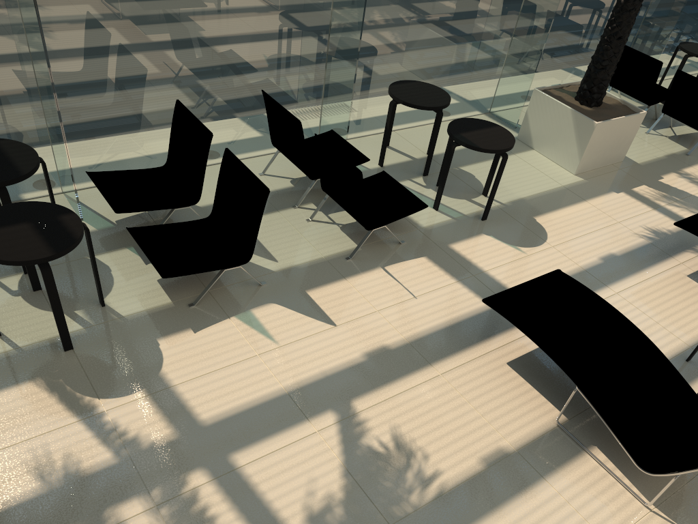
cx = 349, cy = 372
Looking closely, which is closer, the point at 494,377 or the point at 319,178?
the point at 494,377

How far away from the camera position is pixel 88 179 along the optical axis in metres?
5.59

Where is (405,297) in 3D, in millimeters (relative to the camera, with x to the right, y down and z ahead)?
(489, -656, 5166)

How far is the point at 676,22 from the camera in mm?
8528

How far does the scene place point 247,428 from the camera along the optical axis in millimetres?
3972

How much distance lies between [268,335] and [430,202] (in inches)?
108

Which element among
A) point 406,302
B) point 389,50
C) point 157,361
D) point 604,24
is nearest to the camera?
point 157,361

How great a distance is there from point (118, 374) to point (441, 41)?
18.0ft

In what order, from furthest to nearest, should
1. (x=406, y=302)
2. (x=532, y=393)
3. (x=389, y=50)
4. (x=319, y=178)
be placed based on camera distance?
(x=389, y=50)
(x=319, y=178)
(x=406, y=302)
(x=532, y=393)

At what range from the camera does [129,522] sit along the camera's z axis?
11.2ft

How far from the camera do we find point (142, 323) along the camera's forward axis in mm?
4507

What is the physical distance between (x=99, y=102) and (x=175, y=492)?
367cm

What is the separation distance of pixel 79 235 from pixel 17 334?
3.10 ft

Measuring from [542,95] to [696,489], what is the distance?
522 cm

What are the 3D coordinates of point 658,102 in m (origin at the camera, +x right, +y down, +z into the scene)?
(4.48, -3.91, 8.61)

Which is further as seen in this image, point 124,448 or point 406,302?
point 406,302

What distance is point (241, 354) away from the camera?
4430 mm

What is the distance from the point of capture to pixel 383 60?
6632mm

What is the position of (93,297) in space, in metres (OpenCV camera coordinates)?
(-2.00, -0.59, 4.63)

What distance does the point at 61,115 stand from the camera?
15.1 ft

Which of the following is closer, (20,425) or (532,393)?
(20,425)

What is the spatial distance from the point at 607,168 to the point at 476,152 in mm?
1711

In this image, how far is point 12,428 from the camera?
12.2ft
